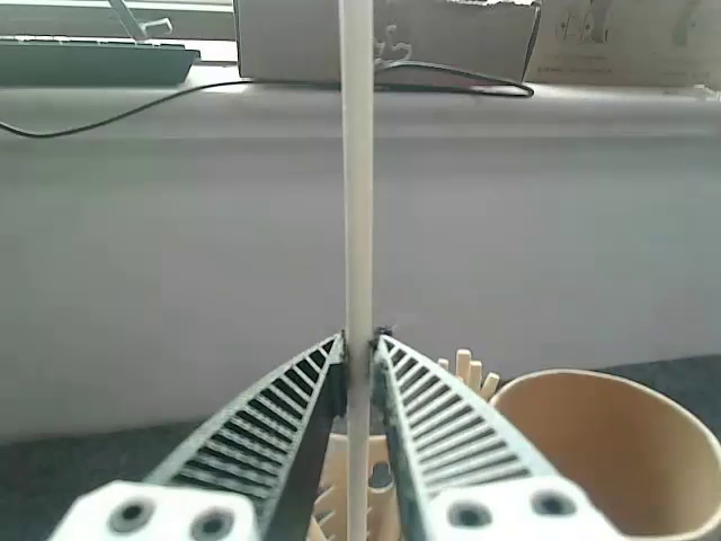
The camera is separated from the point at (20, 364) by 37.3 cm.
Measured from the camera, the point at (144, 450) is 41.2 cm away.
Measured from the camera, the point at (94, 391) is 39.4 cm away.
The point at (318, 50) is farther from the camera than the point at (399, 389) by 19.7 cm.
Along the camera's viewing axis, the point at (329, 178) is 36.1 cm out.
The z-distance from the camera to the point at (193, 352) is 39.9 cm.
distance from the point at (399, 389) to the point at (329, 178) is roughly 26.8 cm
